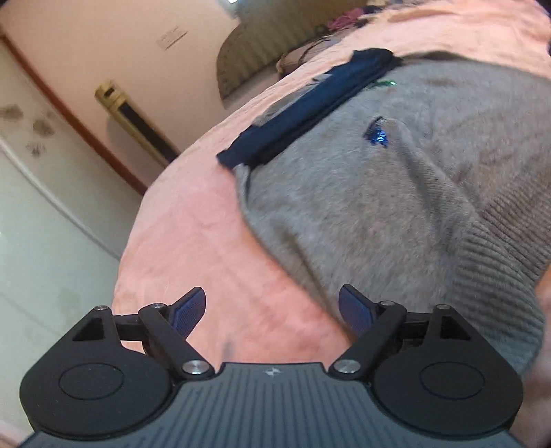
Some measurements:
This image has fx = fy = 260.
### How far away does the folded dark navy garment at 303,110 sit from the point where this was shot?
About 38.2 cm.

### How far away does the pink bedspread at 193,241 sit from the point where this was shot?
About 34.1 cm.

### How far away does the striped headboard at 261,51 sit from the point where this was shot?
About 127.5 cm.

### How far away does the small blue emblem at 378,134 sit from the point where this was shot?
About 23.8 cm.

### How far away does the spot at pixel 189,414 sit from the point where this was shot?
About 4.4 cm.

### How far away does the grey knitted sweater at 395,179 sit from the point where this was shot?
About 19.3 cm.

